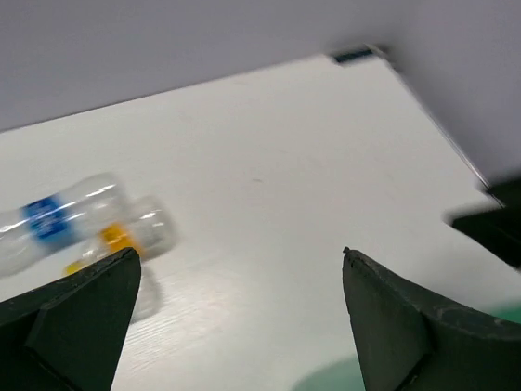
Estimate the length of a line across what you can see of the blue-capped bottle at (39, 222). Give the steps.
Actual size ≈ 7.6 cm
Endpoints: (31, 202), (51, 253)
Size in pixels = √((51 − 31)² + (253 − 202)²) = 55 px
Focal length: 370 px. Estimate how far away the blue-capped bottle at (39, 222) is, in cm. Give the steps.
Distance = focal length × actual size ÷ size in pixels = 370 × 7.6 ÷ 55 = 51.1 cm
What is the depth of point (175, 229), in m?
0.528
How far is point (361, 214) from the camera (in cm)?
59.0
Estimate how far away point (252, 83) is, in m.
0.672
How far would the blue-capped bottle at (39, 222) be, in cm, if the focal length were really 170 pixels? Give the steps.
Distance = focal length × actual size ÷ size in pixels = 170 × 7.6 ÷ 55 = 23.5 cm
